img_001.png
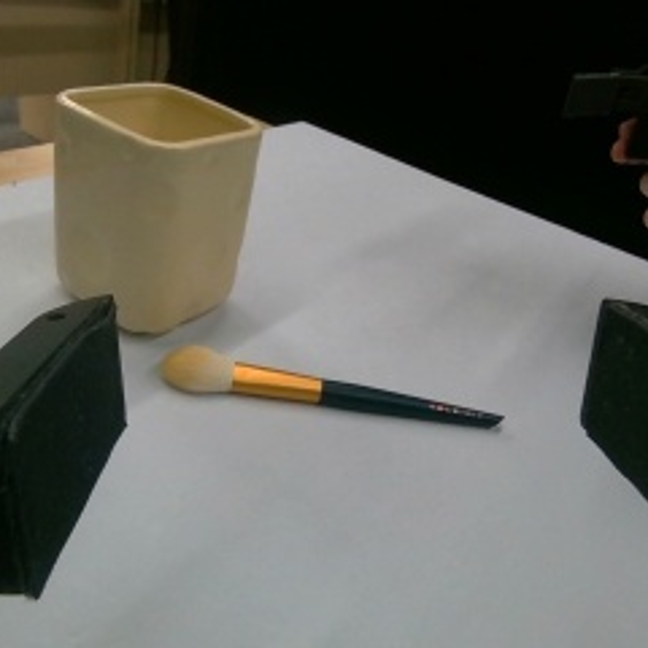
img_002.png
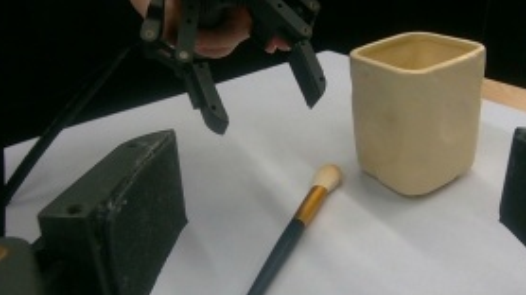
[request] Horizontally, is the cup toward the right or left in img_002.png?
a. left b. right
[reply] b
